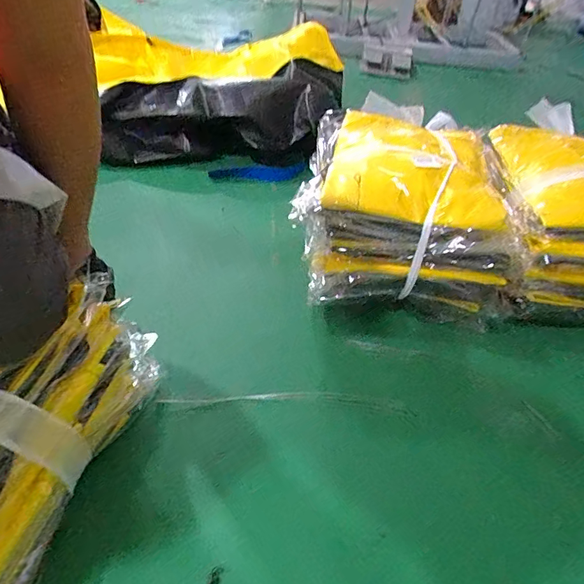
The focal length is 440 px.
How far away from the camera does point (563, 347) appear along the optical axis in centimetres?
63.1

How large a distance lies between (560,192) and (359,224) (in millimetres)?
329

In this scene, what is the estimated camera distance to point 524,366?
61.7 centimetres

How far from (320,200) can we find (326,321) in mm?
175

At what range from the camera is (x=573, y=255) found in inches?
23.21

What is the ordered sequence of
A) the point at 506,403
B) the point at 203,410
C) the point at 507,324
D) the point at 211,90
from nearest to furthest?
the point at 203,410, the point at 506,403, the point at 507,324, the point at 211,90

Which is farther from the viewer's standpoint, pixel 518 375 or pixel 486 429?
pixel 518 375

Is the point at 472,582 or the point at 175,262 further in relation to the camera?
the point at 175,262

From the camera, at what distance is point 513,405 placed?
0.559m

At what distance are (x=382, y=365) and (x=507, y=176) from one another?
36.4cm

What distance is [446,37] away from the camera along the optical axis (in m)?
1.866

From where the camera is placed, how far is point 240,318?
726 millimetres

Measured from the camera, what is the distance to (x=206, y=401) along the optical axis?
1.682ft

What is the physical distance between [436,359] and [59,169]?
0.507 metres

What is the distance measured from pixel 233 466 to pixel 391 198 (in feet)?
1.196

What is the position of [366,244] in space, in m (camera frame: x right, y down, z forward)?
(0.099, -0.063, 0.587)

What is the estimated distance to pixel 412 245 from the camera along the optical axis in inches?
22.55

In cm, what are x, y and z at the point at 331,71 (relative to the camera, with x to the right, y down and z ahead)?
(9.6, -53.3, 106.6)

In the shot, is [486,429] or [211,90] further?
[211,90]

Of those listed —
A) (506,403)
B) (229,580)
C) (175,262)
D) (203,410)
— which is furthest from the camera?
(175,262)

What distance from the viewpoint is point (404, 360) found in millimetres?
608

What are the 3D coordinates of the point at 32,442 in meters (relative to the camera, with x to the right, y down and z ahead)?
(-0.197, 0.114, 0.335)

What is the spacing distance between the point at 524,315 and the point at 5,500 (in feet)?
2.079
